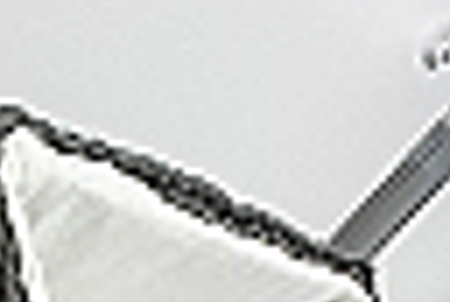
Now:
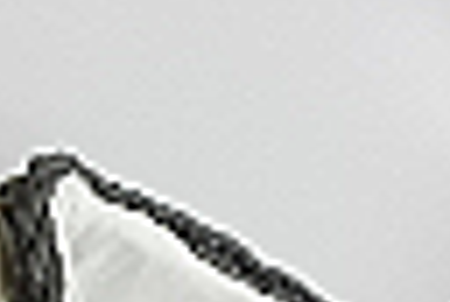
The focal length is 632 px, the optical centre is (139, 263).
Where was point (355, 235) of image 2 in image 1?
[292, 83]
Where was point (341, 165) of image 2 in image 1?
[275, 1]
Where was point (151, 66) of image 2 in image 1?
out of view
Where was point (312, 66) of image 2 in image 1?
out of view
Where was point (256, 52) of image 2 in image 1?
out of view
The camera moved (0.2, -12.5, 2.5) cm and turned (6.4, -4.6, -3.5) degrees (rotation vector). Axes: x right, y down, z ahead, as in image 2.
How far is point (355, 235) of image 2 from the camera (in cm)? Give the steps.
In image 1: (292, 83)
Lens distortion: small
Without the rotation = (292, 83) rotated by (-6.4, 4.6, 3.5) degrees = (351, 165)
Parallax in y = 165 − 235 = -70 px
Pixels from centre = 165 − 263 = -98 px
Depth = (focal length × move down − pixels from centre × move ahead) ÷ parallax = (632 × (-12.5) − (-98) × 2.5) ÷ (-70) = (-7900 − (-245)) ÷ (-70) = -7655 ÷ (-70) = 109.4 cm
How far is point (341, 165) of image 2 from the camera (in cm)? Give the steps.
In image 1: (275, 1)
Lens distortion: small
Without the rotation = (275, 1) rotated by (-6.4, 4.6, 3.5) degrees = (336, 86)
Parallax in y = 86 − 165 = -79 px
Pixels from centre = 86 − 263 = -177 px
Depth = (focal length × move down − pixels from centre × move ahead) ÷ parallax = (632 × (-12.5) − (-177) × 2.5) ÷ (-79) = (-7900 − (-442.5)) ÷ (-79) = -7457.5 ÷ (-79) = 94.4 cm
